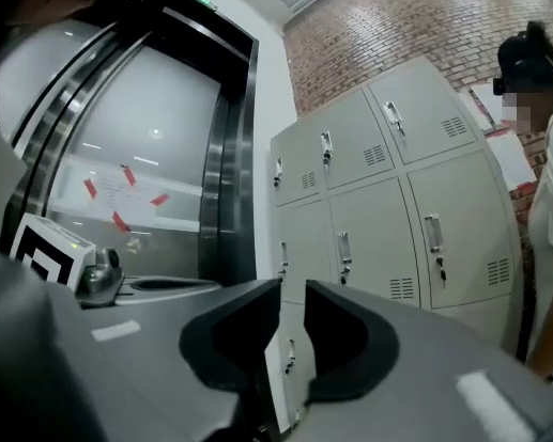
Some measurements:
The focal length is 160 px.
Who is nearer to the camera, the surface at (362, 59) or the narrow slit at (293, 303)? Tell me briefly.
The narrow slit at (293, 303) is closer.
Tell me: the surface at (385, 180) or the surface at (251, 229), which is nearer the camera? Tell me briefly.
It looks like the surface at (385, 180) is nearer.
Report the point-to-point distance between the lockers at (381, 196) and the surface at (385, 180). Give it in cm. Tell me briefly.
It comes to 5.7 centimetres.
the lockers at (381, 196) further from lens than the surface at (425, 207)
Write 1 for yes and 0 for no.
1
